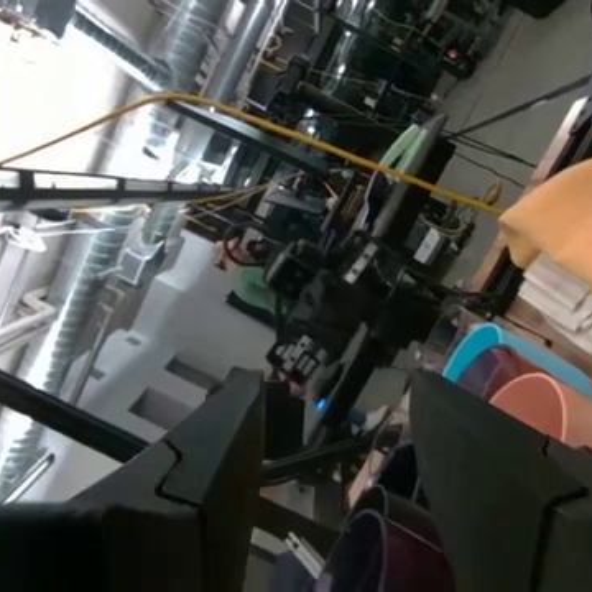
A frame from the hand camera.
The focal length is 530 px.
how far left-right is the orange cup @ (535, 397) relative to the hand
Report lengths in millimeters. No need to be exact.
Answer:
right by 98
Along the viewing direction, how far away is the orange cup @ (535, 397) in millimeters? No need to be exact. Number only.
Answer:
236
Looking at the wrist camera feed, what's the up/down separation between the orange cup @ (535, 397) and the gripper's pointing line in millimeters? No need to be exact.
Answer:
down by 68
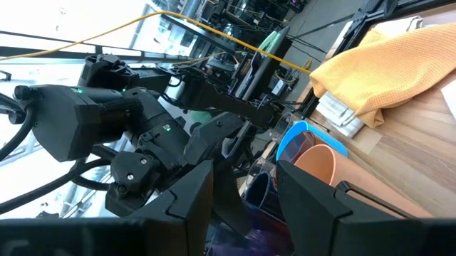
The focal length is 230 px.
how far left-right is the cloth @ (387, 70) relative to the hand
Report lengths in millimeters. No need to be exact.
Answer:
right by 286
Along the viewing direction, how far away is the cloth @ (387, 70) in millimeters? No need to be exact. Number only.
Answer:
417
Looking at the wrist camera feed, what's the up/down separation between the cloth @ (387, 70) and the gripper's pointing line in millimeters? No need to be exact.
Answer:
up by 10
